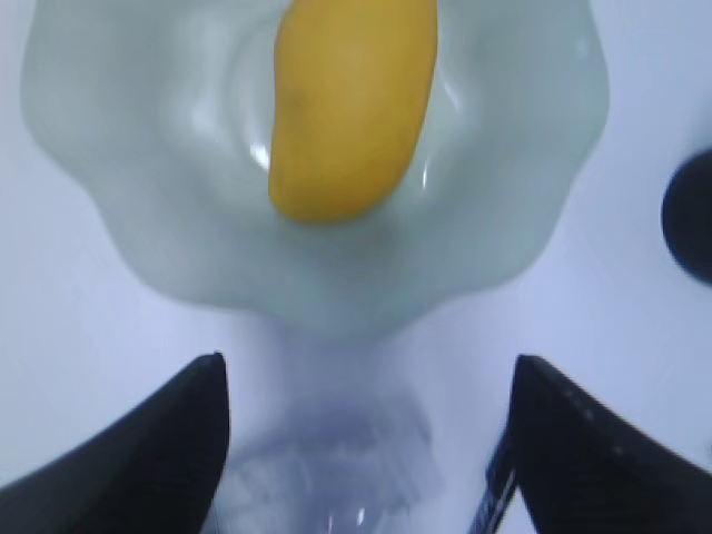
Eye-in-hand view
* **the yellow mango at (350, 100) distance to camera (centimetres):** 18.7
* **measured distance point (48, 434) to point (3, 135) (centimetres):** 12.8
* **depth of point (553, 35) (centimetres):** 23.2
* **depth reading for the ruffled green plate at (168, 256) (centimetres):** 24.1
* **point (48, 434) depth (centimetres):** 23.7
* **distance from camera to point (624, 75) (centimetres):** 26.6
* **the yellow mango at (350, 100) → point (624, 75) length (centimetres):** 15.7
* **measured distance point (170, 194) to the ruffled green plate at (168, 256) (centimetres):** 2.7
